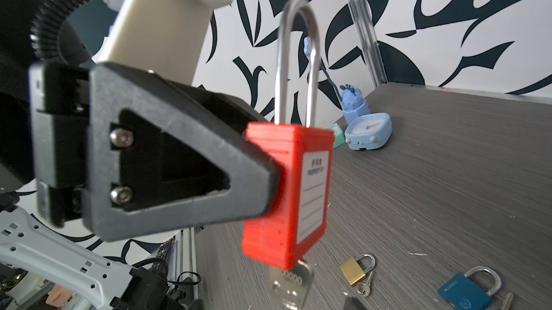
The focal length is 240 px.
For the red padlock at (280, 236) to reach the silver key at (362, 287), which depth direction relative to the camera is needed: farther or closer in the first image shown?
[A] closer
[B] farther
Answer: [B]
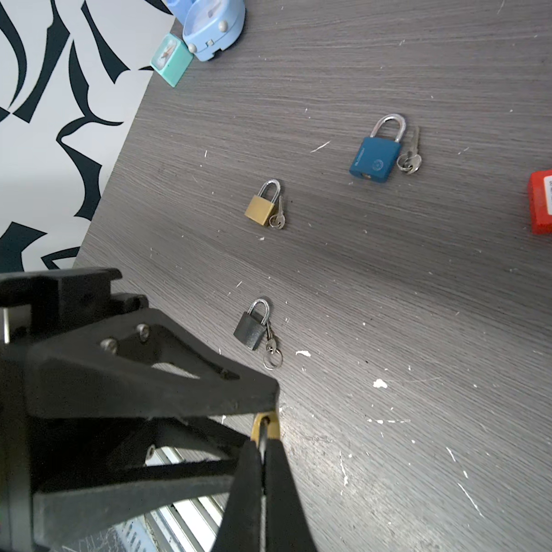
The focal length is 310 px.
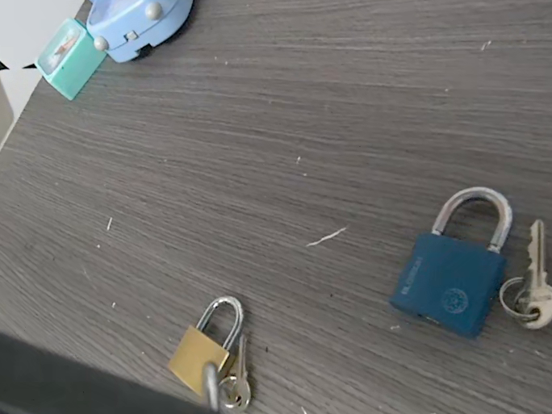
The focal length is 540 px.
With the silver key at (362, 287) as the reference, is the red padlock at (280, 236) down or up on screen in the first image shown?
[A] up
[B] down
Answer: [A]
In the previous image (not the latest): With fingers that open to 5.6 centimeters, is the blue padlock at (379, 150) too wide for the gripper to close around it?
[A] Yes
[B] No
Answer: [B]
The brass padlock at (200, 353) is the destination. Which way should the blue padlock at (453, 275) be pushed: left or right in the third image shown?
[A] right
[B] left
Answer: [B]
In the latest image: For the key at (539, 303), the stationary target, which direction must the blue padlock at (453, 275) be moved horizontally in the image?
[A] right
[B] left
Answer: [A]
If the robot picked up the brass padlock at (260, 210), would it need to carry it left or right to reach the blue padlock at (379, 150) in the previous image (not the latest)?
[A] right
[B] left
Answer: [A]
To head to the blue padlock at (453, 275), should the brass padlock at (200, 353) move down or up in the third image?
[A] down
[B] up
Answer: [B]
